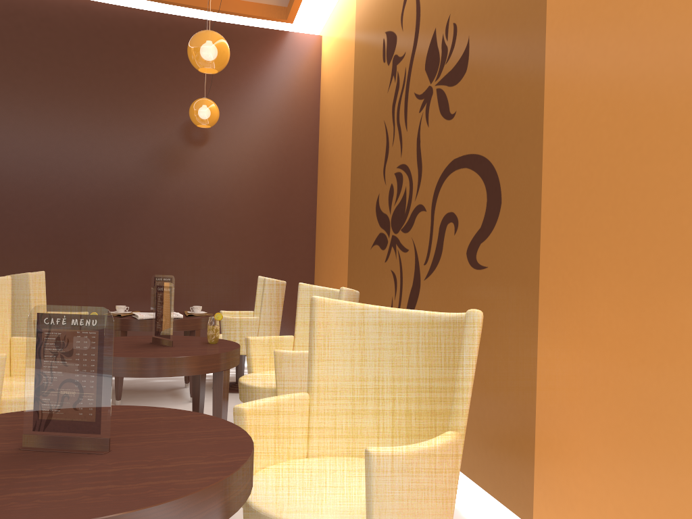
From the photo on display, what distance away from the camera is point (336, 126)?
605 cm

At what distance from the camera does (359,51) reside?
530 centimetres

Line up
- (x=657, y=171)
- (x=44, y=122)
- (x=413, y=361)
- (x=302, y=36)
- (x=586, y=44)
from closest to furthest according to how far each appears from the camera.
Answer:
(x=657, y=171) < (x=413, y=361) < (x=586, y=44) < (x=44, y=122) < (x=302, y=36)

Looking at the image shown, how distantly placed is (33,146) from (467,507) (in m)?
5.35

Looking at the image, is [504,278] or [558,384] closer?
[558,384]

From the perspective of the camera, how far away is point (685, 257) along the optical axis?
1.71 meters

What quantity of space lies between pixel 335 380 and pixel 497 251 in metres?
1.08

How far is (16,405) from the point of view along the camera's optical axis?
2.84 metres

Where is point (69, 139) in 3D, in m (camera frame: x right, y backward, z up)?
(-2.82, -6.10, 1.22)

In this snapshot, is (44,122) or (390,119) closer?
(390,119)

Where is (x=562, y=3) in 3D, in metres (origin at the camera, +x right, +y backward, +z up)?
(0.84, -2.33, 1.00)

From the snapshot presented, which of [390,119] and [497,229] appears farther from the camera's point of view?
[390,119]

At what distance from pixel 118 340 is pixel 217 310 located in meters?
3.26

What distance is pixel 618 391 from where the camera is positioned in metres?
1.95

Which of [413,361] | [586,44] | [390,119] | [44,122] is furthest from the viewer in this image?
[44,122]

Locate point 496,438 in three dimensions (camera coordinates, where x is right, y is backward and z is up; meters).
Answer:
(0.68, -2.72, -0.81)

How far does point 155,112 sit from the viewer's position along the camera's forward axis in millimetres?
6408

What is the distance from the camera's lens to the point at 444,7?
3.47m

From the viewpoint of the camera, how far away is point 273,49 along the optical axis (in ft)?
22.3

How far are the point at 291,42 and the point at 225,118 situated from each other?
3.88 feet

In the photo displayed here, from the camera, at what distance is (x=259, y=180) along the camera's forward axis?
22.1ft

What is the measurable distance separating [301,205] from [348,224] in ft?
5.01

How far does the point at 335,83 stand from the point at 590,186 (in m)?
4.44
